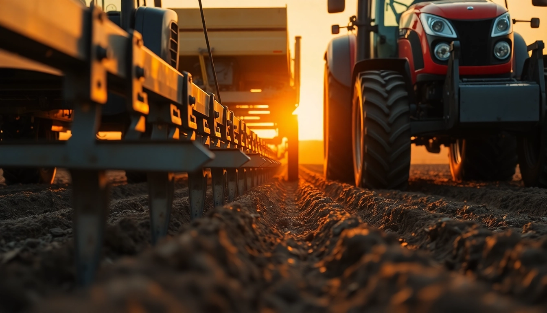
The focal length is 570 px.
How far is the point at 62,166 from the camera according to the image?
200cm

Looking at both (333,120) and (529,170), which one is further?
(333,120)

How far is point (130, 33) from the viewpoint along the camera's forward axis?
2.35 m

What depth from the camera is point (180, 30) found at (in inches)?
384

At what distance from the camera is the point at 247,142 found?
7129 millimetres

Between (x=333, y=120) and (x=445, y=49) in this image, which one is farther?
(x=333, y=120)

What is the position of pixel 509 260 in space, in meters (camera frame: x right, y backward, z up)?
(0.79, -1.92, -0.35)

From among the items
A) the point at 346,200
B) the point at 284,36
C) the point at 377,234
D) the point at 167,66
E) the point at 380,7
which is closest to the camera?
the point at 377,234

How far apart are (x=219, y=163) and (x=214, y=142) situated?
122cm

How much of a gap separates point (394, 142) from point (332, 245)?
3236 millimetres

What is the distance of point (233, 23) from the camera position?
980cm

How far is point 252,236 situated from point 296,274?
557 millimetres

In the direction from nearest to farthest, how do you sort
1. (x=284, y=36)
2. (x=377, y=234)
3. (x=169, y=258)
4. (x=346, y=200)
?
(x=169, y=258) < (x=377, y=234) < (x=346, y=200) < (x=284, y=36)

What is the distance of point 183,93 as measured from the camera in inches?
131

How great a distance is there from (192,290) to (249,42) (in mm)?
8695

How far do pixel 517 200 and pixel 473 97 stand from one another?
101 cm

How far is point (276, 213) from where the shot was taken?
4.75 meters

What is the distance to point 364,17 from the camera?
6.86m

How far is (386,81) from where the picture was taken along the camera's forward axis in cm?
587

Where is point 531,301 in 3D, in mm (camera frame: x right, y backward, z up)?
(711, -1579, -400)

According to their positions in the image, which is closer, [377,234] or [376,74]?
[377,234]

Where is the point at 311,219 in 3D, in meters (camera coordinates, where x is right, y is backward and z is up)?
(0.28, -4.20, -0.46)

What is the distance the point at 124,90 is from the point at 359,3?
15.7 ft
